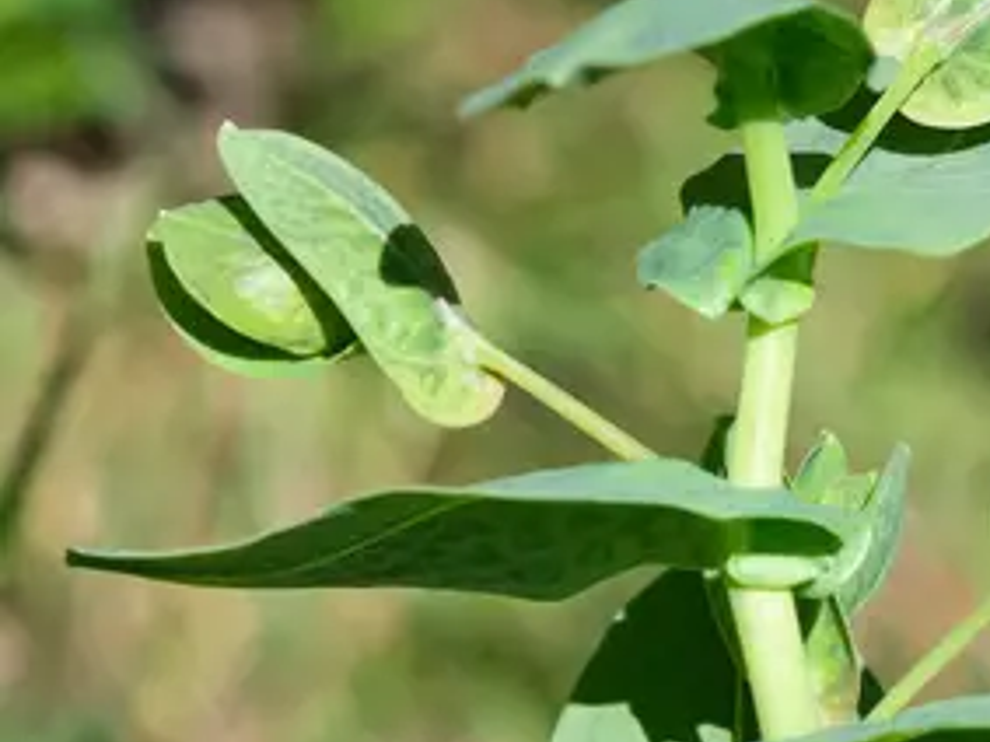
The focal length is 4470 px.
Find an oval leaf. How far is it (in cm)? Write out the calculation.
Location: (505, 537)
Edges: (78, 565), (834, 516)
Apparent size = sqrt((834 - 78)^2 + (565 - 516)^2) = 758 px
Actual size ≈ 4.9 cm
Distance from the camera = focal length * actual size / apparent size = 4470 * 4.9 / 758 = 28.9 cm
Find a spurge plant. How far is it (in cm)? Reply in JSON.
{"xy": [830, 141], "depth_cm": 31.6}
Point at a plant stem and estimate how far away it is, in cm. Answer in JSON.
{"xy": [774, 607], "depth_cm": 29.9}
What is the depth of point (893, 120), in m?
0.316
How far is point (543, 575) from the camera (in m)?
0.295
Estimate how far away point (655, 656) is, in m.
0.328
